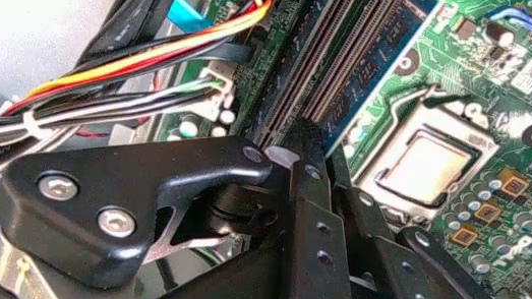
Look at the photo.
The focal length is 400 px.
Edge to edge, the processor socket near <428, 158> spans 5.5 cm.
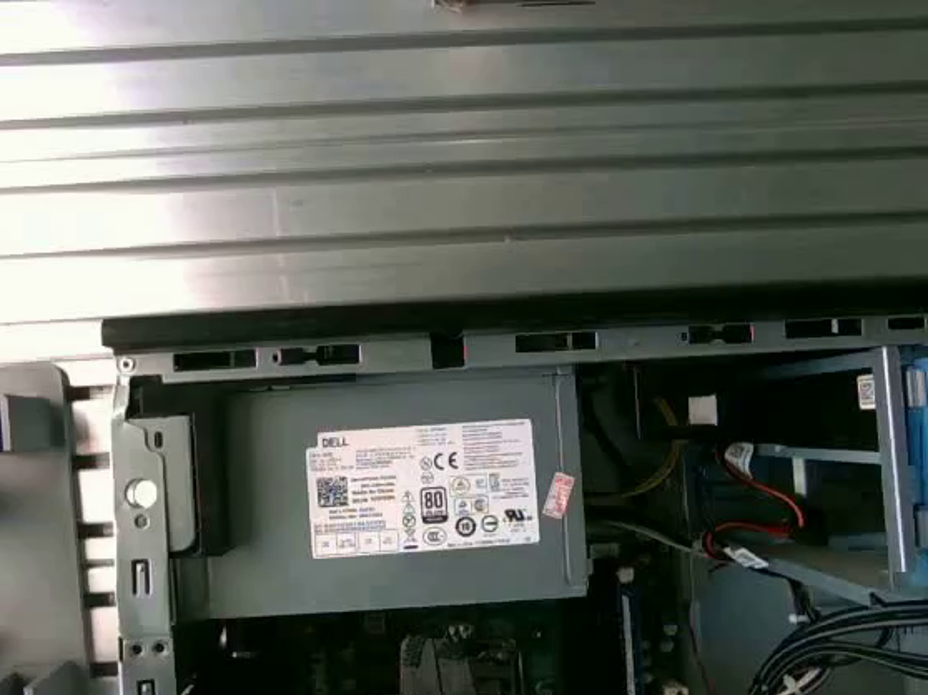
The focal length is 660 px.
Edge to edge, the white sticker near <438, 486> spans 4.2 cm.
